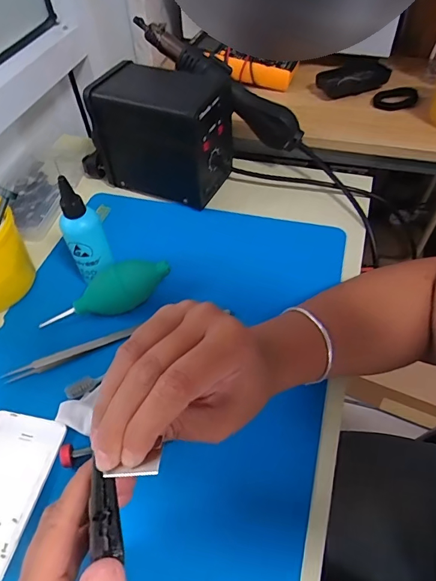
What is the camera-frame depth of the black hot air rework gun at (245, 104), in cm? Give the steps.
Edges: (138, 17), (292, 150)
Actual span parallel to the image plane ≈ 26.1 cm
Apparent span = √((292 - 138)² + (150 - 17)²) = 203 px
Focal length ≈ 410 px
Distance from the camera = focal length × actual span / apparent span = 410 × 26.1 / 203 = 52.7 cm
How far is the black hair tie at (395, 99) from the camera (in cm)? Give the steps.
Edges: (371, 102), (418, 96)
Actual span parallel to the image plane ≈ 7.2 cm
Apparent span = √((418 - 371)² + (102 - 96)²) = 47 px
Distance from the camera = focal length × actual span / apparent span = 410 × 7.2 / 47 = 62.8 cm
